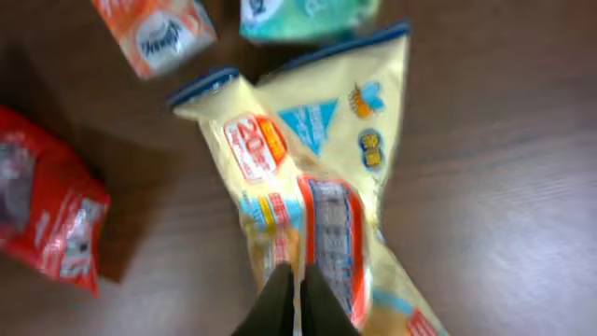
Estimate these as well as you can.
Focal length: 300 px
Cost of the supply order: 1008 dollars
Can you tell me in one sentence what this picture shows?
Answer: It shows several colourful, crumpled packets lying on a brown surface, with black gripper tips at the bottom edge.
Depth estimate for the small teal packet at (303, 17), please. (Unit: cm)
Answer: It's roughly 16.5 centimetres from the lens.
Seen from the camera, which is farther off, pixel (326, 145) or pixel (116, 224)?
Answer: Pixel (116, 224), by depth.
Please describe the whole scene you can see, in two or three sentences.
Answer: I see a blurry view of a brown surface with crumpled, shiny packets on it. A cream-coloured wrapper with colourful printing and dark blue edging lies in the middle, with a red packet to the left and orange-red and teal ones near the top. Black gripper tips show at the bottom edge.
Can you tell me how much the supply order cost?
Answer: The supply order cost 1008 dollars.
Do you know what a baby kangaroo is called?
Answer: A baby kangaroo is called a joey.
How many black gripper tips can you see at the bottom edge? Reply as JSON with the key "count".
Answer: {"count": 2}
